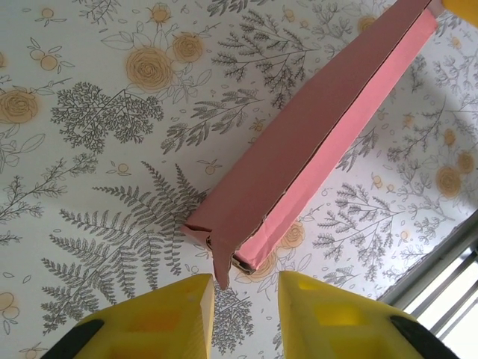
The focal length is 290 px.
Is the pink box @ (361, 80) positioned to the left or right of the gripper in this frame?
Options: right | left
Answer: right
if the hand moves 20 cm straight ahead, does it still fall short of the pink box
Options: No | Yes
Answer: No
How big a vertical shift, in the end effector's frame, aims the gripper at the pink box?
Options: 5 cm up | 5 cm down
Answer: 5 cm up
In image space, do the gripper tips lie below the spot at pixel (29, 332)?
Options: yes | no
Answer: no
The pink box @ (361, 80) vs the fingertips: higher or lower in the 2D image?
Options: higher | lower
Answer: higher
